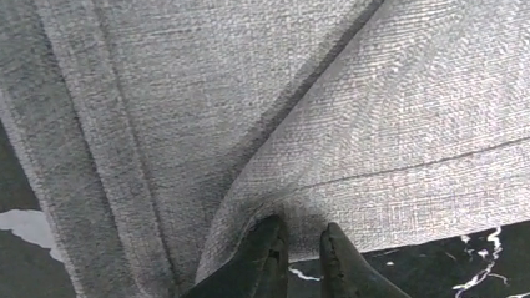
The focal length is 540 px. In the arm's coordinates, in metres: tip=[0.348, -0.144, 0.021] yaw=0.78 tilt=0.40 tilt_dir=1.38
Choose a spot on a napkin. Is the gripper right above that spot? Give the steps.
Napkin: pixel (489, 71)
Spot straight below the gripper: (300, 227)
Error right in the image: about 0.048 m
Error up in the image: about 0.041 m
Image right, in the arm's axes = (cos(yaw), sin(yaw)) = (cos(0.78), sin(0.78)) = (0.711, 0.703)
Image up, in the arm's axes = (-sin(yaw), cos(yaw)) = (-0.703, 0.711)
Move = error right * image right + error up * image up = 0.048 * (0.711, 0.703) + 0.041 * (-0.703, 0.711) = (0.005, 0.063) m
Goal = tip + move = (0.348, -0.144) + (0.005, 0.063) = (0.353, -0.081) m
Length of the move = sqrt(0.005^2 + 0.063^2) = 0.063 m
Lined up (within 0.02 m)? 0.063 >= 0.02, so no
